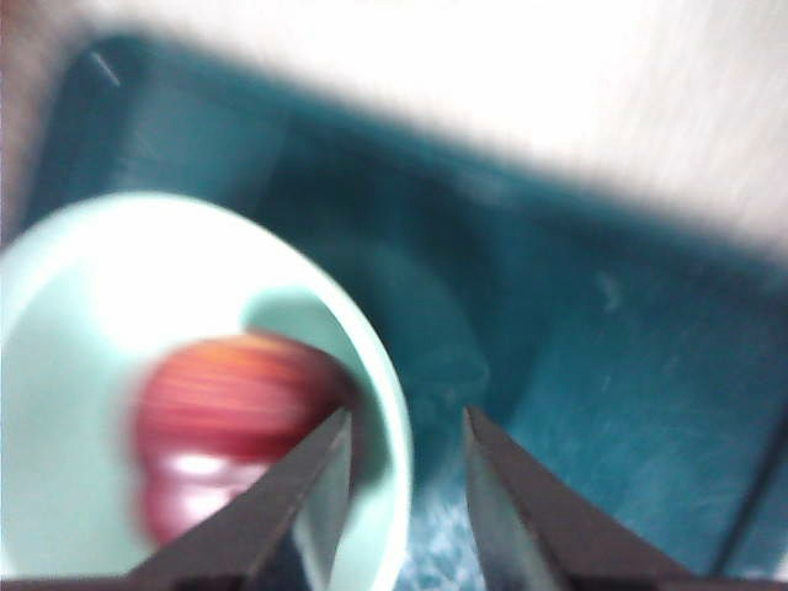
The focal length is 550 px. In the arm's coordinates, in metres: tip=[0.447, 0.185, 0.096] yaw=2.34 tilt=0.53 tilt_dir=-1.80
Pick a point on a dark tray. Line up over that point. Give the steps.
Dark tray: pixel (613, 335)
Where the gripper would land: (458, 398)
Gap right in the picture ≈ 0.046 m
Gap up in the picture ≈ 0.021 m
Picture right, in the arm's axes = (cos(yaw), sin(yaw)) = (cos(2.34), sin(2.34)) = (-0.696, 0.718)
Picture up, in the arm's axes = (-sin(yaw), cos(yaw)) = (-0.718, -0.696)
Move = gap right * picture right + gap up * picture up = 0.046 * (-0.696, 0.718) + 0.021 * (-0.718, -0.696) = (-0.047, 0.018) m
Target = tip + move = (0.447, 0.185) + (-0.047, 0.018) = (0.400, 0.203) m
Distance to move = sqrt((-0.047)^2 + 0.018^2) = 0.050 m
Already lined up (within 0.02 m)? 0.050 >= 0.02, so no
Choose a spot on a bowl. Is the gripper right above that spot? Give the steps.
Bowl: pixel (124, 277)
Where the gripper would land: (458, 398)
Gap right in the picture ≈ -0.090 m
Gap up in the picture ≈ 0.036 m
Picture right, in the arm's axes = (cos(yaw), sin(yaw)) = (cos(2.34), sin(2.34)) = (-0.696, 0.718)
Picture up, in the arm's axes = (-sin(yaw), cos(yaw)) = (-0.718, -0.696)
Move = gap right * picture right + gap up * picture up = -0.090 * (-0.696, 0.718) + 0.036 * (-0.718, -0.696) = (0.037, -0.090) m
Target = tip + move = (0.447, 0.185) + (0.037, -0.090) = (0.484, 0.095) m
Distance to move = sqrt(0.037^2 + (-0.090)^2) = 0.097 m
Lined up (within 0.02 m)? 0.097 >= 0.02, so no
